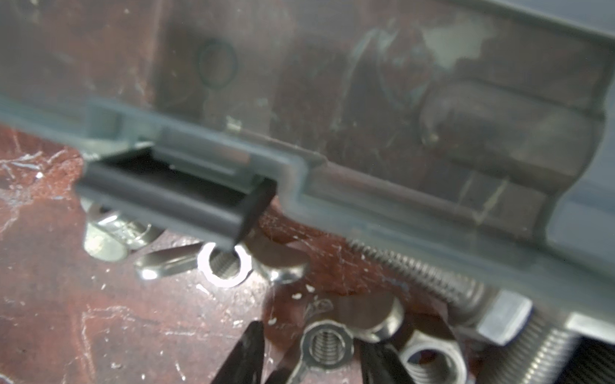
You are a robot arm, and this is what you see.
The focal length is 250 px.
Operator: Estimate the distance between the camera and the surface at (183, 254). No need to be exact. Don't use digits.
Robot: three inches
Operator: Taking 2 inches as the threshold, is the surface at (384, 95) beyond it from the camera? (yes/no)
Robot: yes
Operator: Measure how far the surface at (62, 170) and the surface at (607, 156) are from each other. No need to be exact. Don't use digits.
Robot: eight inches
